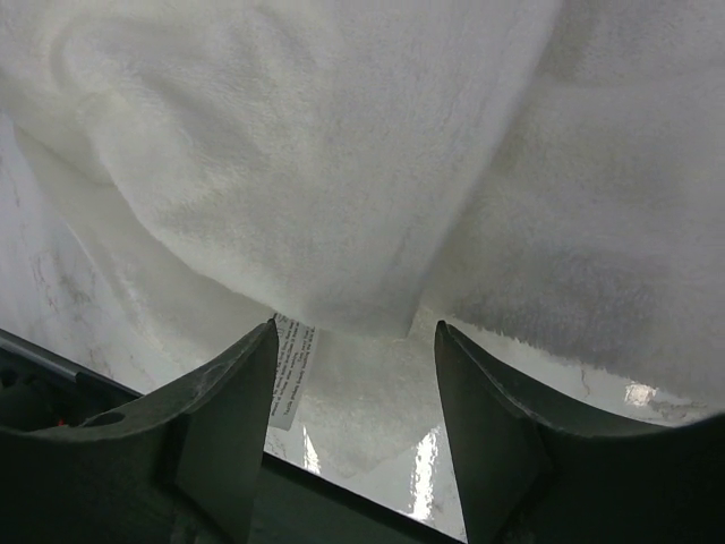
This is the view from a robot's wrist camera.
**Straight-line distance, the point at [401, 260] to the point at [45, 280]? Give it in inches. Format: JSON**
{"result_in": 13.8}

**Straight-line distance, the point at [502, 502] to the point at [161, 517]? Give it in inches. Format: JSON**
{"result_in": 2.3}

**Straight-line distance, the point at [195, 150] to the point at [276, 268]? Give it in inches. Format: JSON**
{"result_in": 2.3}

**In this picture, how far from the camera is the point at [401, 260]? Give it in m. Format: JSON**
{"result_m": 0.158}

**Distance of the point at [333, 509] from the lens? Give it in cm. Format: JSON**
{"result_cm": 27.2}

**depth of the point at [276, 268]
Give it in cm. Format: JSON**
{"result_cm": 16.4}

